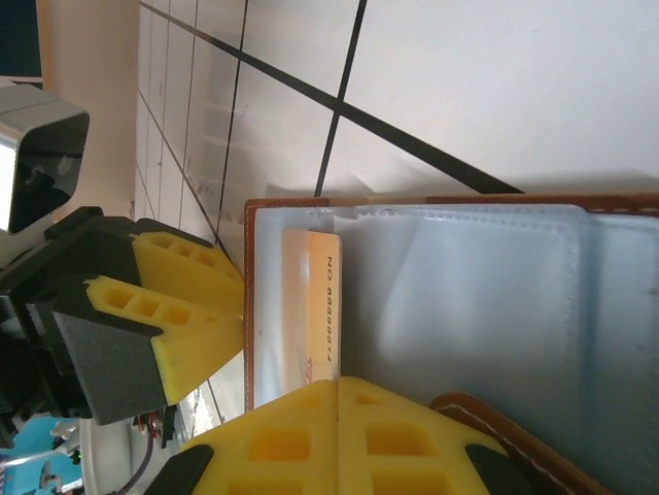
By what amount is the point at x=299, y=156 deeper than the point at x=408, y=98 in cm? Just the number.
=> 5.0
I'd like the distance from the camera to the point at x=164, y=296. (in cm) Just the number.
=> 16.7
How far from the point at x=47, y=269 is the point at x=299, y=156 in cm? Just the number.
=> 11.2
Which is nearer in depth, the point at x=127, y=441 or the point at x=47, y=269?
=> point at x=47, y=269
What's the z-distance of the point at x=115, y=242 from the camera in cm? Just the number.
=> 18.9
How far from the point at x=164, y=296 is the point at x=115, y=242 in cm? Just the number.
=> 4.5
